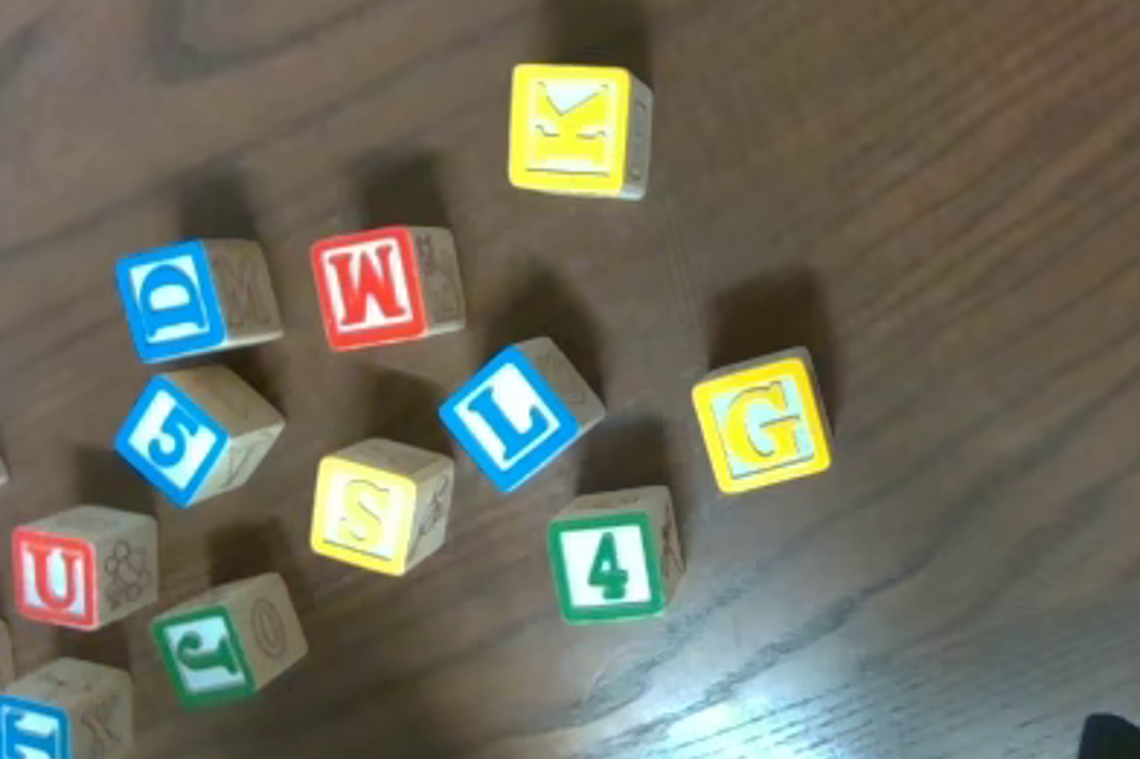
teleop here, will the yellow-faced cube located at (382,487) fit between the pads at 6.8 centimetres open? Yes
